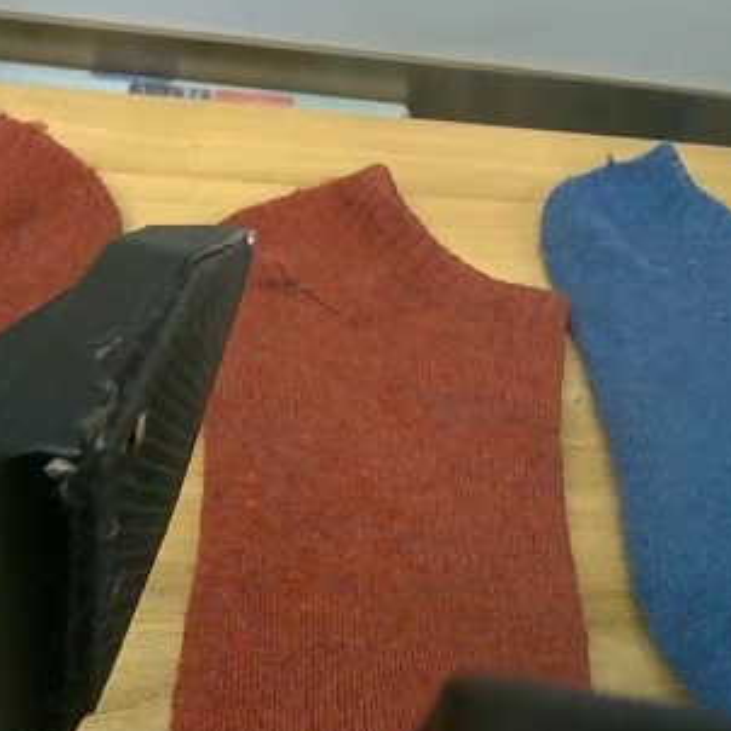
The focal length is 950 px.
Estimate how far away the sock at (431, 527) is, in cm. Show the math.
True span ≈ 8.2 cm
Endpoints: (201, 509), (568, 538)
Span in pixels = √((568 − 201)² + (538 − 509)²) = 368 px
Depth = focal length × true span / span in pixels = 950 × 8.2 / 368 = 21.2 cm
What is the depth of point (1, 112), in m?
0.235
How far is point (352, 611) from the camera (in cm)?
20.4
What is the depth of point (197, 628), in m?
0.191
